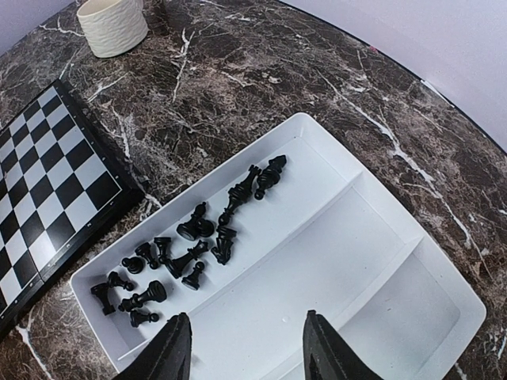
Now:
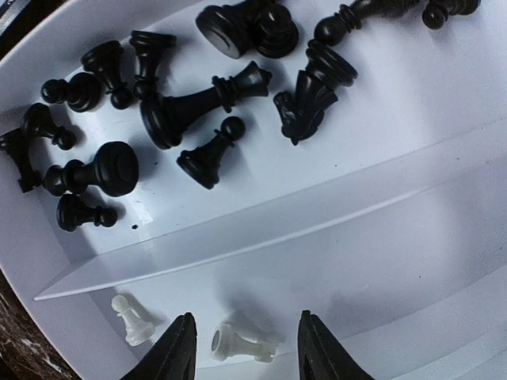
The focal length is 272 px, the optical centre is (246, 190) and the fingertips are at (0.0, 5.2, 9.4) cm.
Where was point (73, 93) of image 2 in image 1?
[133, 264]
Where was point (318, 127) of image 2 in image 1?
[230, 255]
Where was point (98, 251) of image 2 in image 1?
[149, 339]
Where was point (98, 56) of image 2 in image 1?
[142, 248]
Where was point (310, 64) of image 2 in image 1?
[219, 234]
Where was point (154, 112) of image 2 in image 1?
[170, 264]
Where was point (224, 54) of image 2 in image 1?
[189, 240]
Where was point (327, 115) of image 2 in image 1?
[232, 250]
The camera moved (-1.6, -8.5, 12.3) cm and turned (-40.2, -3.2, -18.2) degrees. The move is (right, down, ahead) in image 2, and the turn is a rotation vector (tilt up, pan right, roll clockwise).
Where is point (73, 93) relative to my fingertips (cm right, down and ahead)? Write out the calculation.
Match in image 1: (133, 264)
Lens distortion: too large to triangulate
Depth ≈ 7.9 cm
Right of the camera ≈ -6.2 cm
Down from the camera ≈ -3.5 cm
From the fingertips = (right, down, depth) − fingertips = (-6.2, -3.5, 7.9) − (0.0, 5.2, 9.4) = (-6.2, -8.7, -1.5) cm
Between the fingers? no
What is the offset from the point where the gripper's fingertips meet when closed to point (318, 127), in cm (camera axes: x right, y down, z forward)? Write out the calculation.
Match in image 1: (230, 255)
Lens distortion: too large to triangulate
Depth ≈ 8.3 cm
Right of the camera = (x − centre x) × depth ÷ focal length = (318 − 246) × 8.3 ÷ 272 = 2.2 cm
Down from the camera = (y − centre y) × depth ÷ focal length = (127 − 190) × 8.3 ÷ 272 = -1.9 cm
From the fingertips = (right, down, depth) − fingertips = (2.2, -1.9, 8.3) − (0.0, 5.2, 9.4) = (2.2, -7.1, -1.1) cm
Between the fingers? no
